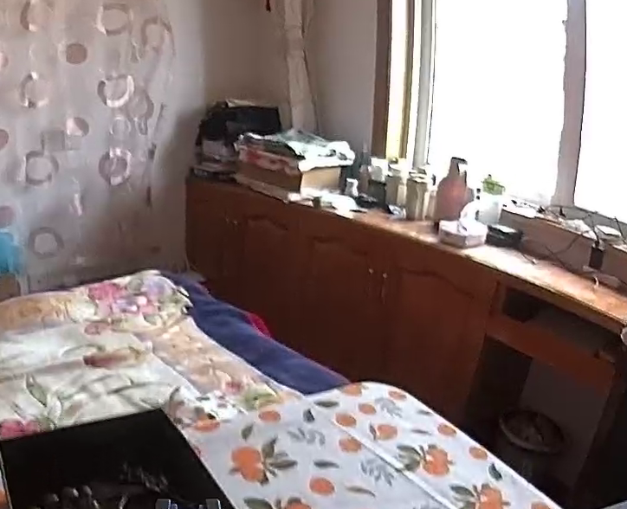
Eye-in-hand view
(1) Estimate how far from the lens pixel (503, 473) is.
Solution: About 45cm
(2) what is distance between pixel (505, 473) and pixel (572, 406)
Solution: About 133cm
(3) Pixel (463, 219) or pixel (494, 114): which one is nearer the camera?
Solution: Pixel (463, 219)
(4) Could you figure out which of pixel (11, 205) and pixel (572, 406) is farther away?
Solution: Pixel (11, 205)
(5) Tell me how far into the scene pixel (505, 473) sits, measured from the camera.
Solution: About 45cm
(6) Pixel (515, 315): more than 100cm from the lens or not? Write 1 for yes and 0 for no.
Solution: 1
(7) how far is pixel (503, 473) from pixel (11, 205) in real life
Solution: About 200cm
